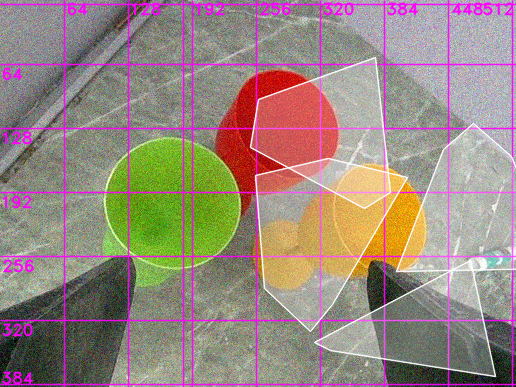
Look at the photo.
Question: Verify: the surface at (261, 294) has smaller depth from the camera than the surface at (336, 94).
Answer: yes

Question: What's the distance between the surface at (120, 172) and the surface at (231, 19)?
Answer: ~329 millimetres

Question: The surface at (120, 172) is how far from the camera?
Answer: ~257 millimetres

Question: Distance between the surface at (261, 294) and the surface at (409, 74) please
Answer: ~383 millimetres

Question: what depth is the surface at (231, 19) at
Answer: ~516 millimetres

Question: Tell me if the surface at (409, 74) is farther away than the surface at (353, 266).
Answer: yes

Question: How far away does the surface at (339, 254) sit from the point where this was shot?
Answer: ~299 millimetres

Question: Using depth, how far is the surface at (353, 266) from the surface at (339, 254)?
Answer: ~13 millimetres

